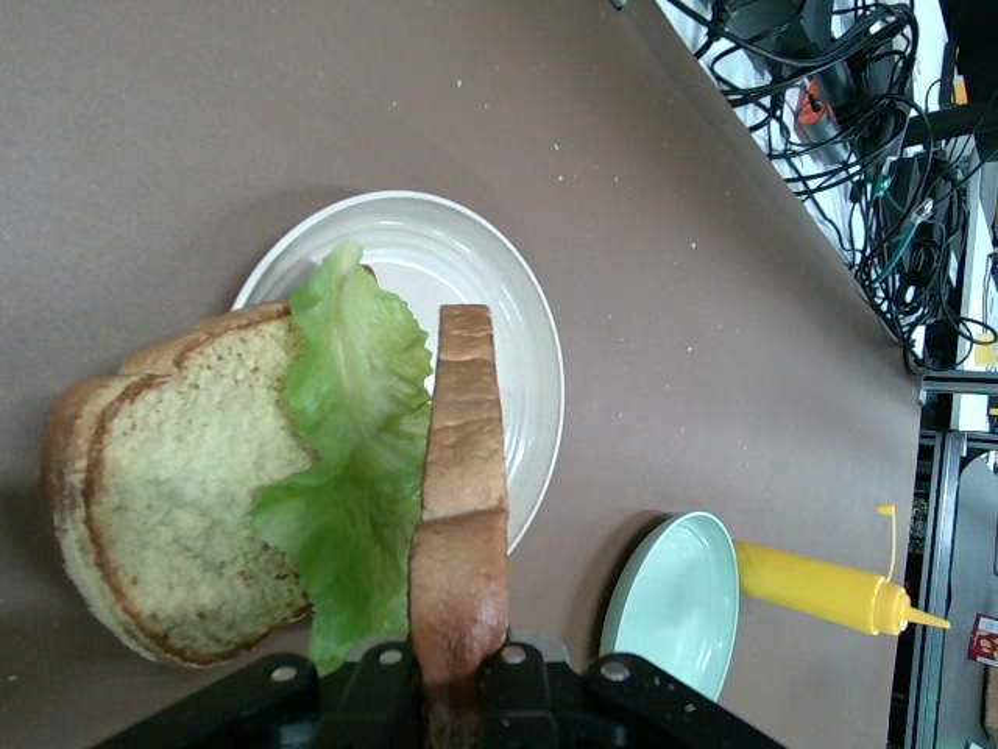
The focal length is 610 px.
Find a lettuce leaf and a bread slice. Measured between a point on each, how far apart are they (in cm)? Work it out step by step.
Lettuce leaf: pixel (345, 515), depth ≈ 20.0 cm
Bread slice: pixel (164, 448), depth ≈ 17.6 cm
Offset across the image ≈ 5.3 cm
Depth offset = 20.0 - 17.6 = 2.4 cm
Straight-line distance = sqrt(offset across the image^2 + depth offset^2) = sqrt(5.3^2 + 2.4^2) = 5.8 cm
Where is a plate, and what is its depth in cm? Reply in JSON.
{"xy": [434, 253], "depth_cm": 29.6}
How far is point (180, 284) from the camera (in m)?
0.23
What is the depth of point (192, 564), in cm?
18.4
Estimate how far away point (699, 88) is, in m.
0.50
